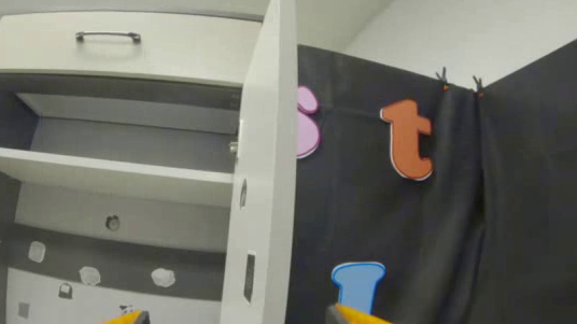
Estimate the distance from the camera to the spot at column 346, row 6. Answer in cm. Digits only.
155.6
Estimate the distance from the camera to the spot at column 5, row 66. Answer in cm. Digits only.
36.4
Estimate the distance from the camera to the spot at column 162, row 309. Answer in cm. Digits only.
56.8
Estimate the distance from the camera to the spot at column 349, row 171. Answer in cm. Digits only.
75.5
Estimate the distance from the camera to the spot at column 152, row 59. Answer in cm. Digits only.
42.5
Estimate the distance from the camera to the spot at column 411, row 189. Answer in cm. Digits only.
76.4
